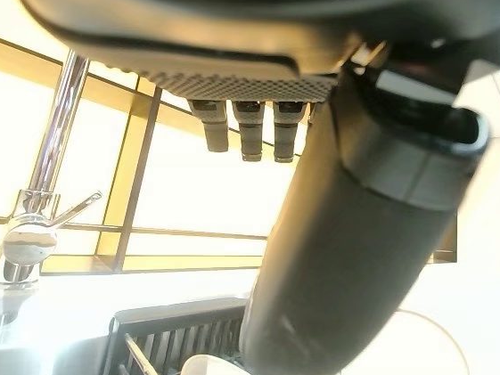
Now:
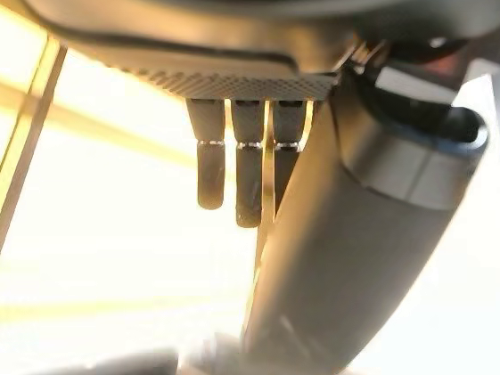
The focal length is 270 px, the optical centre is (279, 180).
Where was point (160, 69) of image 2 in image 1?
on the gripper
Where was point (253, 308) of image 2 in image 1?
on the gripper
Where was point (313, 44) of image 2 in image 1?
on the gripper
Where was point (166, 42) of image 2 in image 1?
on the gripper
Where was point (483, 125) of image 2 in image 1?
on the gripper
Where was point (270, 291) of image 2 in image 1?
on the gripper
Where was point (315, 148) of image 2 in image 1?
on the gripper
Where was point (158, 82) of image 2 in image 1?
on the gripper
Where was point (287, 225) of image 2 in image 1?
on the gripper
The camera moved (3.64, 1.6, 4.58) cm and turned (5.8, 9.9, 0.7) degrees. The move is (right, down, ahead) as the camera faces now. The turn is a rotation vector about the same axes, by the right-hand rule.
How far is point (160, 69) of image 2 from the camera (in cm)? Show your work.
Match in image 1: it moves with the camera, so can't triangulate
Depth ≈ 6.1 cm
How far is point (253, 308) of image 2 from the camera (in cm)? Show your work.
Match in image 1: it moves with the camera, so can't triangulate
Depth ≈ 8.3 cm
